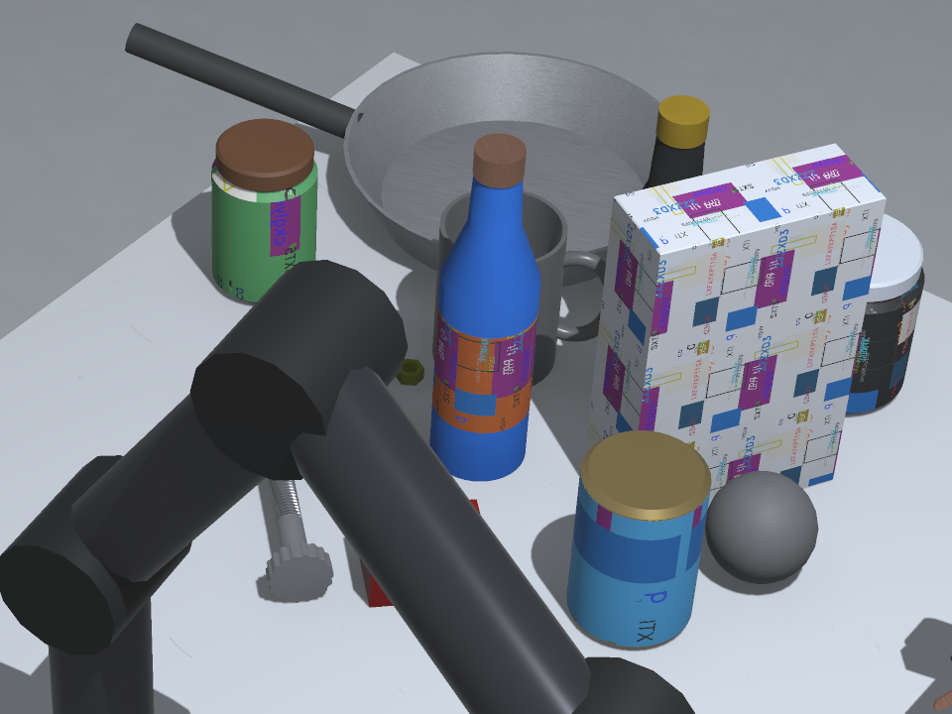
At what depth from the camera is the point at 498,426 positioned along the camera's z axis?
5.478ft

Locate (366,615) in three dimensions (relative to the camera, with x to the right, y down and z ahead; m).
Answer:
(-0.064, 0.150, 1.604)

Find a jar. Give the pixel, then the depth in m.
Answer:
(262,205), 1.756 m

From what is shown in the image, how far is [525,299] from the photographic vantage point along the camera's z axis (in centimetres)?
161.4

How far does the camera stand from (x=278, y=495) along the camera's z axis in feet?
5.383

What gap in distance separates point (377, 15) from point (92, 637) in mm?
2368

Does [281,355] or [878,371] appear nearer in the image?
[281,355]

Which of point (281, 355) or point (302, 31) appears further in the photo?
point (302, 31)

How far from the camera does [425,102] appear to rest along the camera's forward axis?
1.960 meters

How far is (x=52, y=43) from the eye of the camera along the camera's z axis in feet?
11.595

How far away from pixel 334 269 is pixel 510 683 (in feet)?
0.683

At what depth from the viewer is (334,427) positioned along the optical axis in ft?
3.842

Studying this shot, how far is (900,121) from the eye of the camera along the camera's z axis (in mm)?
3507

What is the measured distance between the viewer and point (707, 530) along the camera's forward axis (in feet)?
5.329

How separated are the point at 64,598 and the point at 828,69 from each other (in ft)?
7.898

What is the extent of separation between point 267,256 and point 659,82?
5.978 ft

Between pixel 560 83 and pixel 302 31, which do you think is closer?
pixel 560 83

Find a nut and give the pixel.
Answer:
(412, 376)

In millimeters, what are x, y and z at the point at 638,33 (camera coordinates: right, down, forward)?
(213, -426, 3628)
